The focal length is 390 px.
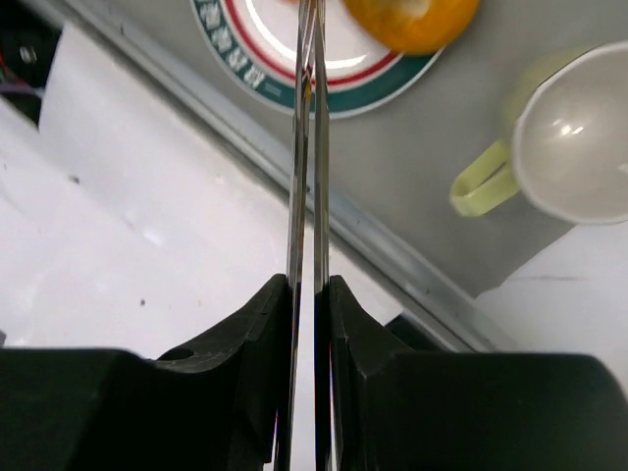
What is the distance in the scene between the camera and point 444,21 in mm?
223

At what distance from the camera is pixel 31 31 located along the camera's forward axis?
1.158ft

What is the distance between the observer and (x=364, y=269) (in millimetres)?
369

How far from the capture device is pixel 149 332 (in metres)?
0.500

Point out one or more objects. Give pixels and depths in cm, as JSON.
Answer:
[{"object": "orange bread", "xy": [412, 18], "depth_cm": 23.0}]

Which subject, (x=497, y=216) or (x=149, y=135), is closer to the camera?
(x=497, y=216)

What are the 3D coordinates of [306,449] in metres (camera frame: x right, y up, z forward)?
(-0.020, -0.273, 0.481)

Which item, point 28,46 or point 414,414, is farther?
point 28,46

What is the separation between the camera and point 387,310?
1.243 feet

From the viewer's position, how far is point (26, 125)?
40.7 cm

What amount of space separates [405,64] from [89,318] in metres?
0.512

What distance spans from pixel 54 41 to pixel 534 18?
0.401 meters

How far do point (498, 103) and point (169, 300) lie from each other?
0.405m

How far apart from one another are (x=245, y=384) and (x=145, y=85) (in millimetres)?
350

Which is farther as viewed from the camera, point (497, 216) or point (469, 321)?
point (469, 321)

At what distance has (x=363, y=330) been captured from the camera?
90mm

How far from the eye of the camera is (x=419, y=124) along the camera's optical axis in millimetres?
295

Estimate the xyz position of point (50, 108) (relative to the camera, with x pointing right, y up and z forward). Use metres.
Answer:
(-0.277, 0.127, 0.388)
